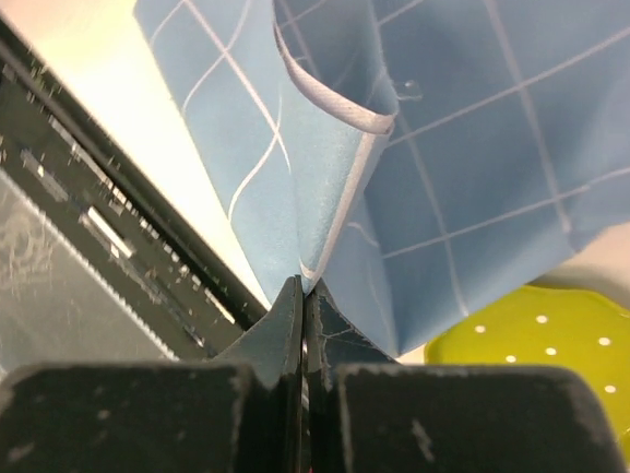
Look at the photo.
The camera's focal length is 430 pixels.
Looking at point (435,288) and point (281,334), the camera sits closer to point (281,334).
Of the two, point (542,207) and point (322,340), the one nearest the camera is point (322,340).
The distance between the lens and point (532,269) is 0.30 m.
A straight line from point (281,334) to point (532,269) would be 0.27 m long.
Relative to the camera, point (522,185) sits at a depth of 0.30 m.
